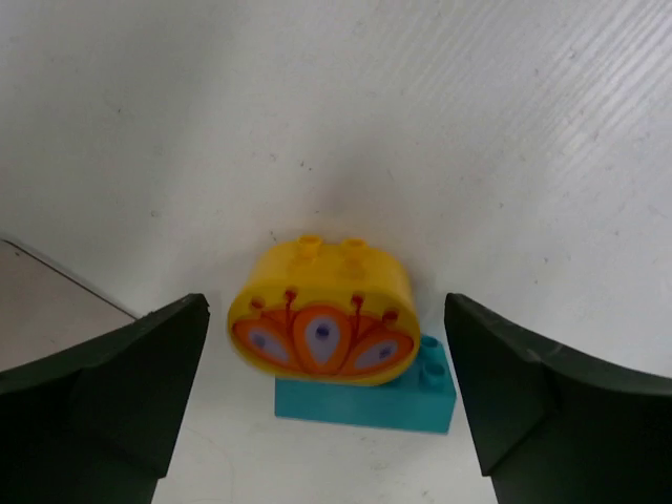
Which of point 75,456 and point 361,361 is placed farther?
point 361,361

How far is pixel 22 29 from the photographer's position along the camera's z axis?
0.435 ft

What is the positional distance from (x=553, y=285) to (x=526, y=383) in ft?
0.284

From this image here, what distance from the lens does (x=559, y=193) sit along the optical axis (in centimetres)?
14.3

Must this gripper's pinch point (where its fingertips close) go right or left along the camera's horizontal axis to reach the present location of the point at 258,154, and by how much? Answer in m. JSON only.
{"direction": "left", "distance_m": 0.022}

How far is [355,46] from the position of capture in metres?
0.129

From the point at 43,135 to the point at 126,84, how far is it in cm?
3.8

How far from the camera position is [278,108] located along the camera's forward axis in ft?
0.451

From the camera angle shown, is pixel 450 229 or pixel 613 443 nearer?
pixel 613 443

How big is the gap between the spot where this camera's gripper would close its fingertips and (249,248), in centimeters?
3.6

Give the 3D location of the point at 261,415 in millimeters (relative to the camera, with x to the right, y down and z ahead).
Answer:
(-36, 74, 192)

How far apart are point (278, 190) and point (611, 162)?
115mm

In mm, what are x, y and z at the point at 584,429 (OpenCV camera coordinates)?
(39, 27, 64)

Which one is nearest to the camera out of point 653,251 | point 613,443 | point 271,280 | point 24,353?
point 613,443

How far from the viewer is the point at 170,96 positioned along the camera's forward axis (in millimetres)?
138

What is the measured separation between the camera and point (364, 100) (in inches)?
5.30

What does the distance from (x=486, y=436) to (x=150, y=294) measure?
0.447 ft

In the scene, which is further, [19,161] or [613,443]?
[19,161]

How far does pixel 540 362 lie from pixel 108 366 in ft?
0.297

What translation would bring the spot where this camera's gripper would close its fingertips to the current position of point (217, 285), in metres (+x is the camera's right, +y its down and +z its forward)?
(-0.043, -0.005, 0.016)

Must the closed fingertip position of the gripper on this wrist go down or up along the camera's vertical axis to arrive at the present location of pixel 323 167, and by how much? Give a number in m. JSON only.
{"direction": "up", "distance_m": 0.048}

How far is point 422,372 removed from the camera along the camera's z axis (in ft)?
0.479

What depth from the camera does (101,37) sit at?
0.432 feet

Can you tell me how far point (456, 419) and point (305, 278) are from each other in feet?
0.361

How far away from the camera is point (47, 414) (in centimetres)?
7.0

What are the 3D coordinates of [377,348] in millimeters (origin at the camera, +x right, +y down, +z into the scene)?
(12, 29, 131)

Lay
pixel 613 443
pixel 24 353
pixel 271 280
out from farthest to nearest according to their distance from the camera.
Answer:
pixel 24 353, pixel 271 280, pixel 613 443
